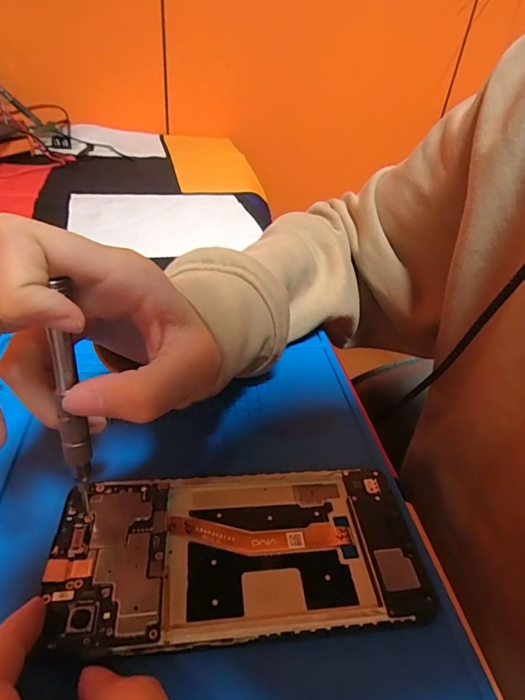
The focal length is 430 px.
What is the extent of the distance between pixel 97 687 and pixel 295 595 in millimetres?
74

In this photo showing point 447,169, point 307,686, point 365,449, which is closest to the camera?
point 307,686

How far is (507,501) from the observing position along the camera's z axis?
286 millimetres

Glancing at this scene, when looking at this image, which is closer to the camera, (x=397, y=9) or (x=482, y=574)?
(x=482, y=574)

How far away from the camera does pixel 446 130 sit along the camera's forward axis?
0.978 ft

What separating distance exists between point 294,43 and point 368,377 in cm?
51.7

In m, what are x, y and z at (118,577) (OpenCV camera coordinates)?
(-0.055, 0.088, 0.165)

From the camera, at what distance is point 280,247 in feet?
0.993

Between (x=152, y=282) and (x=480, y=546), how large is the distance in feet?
1.010

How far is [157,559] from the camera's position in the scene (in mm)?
172

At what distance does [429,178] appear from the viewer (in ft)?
0.997

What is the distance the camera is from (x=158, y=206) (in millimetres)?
521

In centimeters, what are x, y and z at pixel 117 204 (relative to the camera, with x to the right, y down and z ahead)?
(-17.5, -17.6, 51.6)

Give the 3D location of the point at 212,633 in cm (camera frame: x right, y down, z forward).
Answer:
(-1.8, 10.2, 15.3)

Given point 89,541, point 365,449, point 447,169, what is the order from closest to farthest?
point 89,541
point 365,449
point 447,169

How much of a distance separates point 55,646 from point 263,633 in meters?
0.072

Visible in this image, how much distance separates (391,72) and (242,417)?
858 millimetres

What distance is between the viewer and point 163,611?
0.515 ft

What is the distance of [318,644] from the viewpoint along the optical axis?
15.8cm

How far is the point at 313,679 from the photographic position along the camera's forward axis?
15.0cm

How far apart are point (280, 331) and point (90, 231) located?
0.989 ft

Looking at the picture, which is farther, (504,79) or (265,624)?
(504,79)

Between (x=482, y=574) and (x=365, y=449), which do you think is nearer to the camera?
(x=365, y=449)
